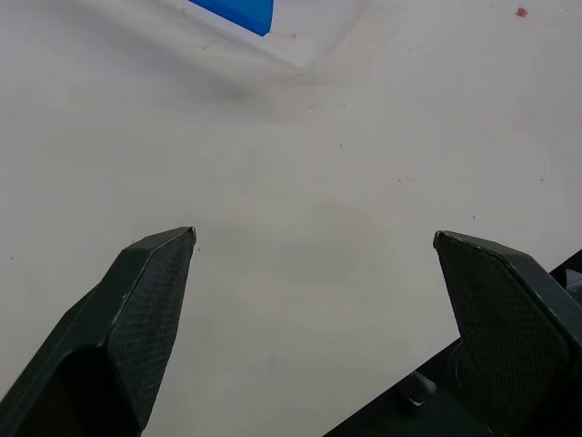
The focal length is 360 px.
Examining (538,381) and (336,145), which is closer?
(538,381)

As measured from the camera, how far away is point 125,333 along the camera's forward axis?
0.060 m

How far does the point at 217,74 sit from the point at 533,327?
0.180 metres

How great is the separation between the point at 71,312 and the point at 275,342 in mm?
79

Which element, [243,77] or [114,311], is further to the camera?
[243,77]

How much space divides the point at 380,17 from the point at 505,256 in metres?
0.186

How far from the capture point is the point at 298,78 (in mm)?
190

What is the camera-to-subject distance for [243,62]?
19.3cm

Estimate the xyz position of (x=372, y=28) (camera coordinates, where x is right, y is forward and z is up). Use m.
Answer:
(0.049, 0.204, 0.111)

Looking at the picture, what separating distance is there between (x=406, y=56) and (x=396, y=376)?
0.538ft

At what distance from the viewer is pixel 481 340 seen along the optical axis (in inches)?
3.05

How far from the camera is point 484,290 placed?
0.076 meters

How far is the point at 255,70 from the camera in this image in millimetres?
191

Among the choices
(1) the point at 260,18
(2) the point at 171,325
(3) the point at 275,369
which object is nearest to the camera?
(2) the point at 171,325

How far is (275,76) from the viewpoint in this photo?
0.624 feet

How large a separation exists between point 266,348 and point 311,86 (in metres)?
0.133

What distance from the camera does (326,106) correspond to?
18.3cm

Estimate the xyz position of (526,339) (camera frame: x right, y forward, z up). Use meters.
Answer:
(0.043, 0.063, -0.021)

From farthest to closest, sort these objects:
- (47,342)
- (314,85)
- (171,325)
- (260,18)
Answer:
(314,85), (260,18), (171,325), (47,342)

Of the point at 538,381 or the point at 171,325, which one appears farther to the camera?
the point at 171,325

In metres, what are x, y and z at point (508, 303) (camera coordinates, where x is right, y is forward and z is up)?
(0.043, 0.068, -0.016)

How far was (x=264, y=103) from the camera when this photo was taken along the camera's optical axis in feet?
0.603

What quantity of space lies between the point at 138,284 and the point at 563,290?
7.6 centimetres
